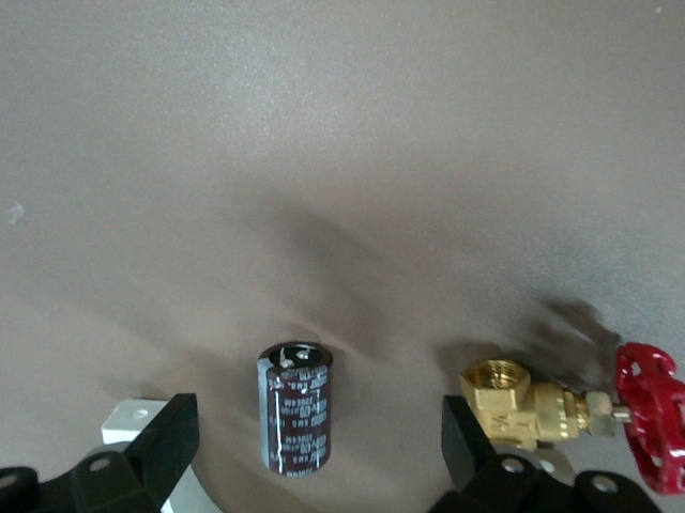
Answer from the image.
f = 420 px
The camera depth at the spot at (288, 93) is 158 millimetres.
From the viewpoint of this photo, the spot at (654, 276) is 164 millimetres away.
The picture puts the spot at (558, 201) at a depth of 161 millimetres.
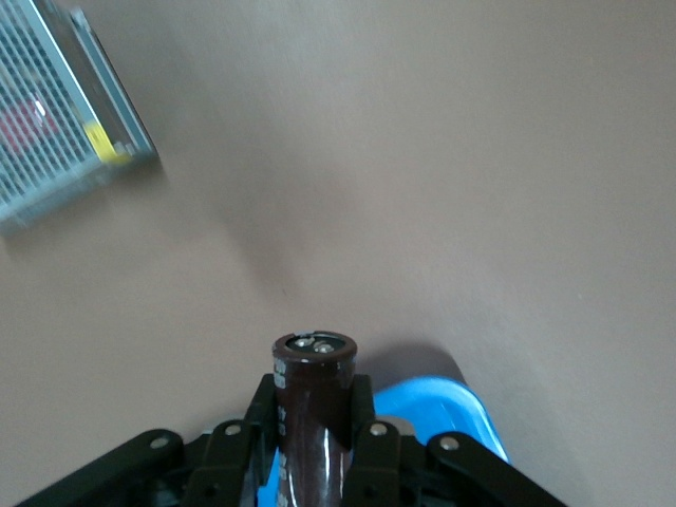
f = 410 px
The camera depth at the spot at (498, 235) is 264 millimetres.
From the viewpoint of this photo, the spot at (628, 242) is 260 millimetres away.
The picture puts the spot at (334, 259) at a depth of 273 millimetres.
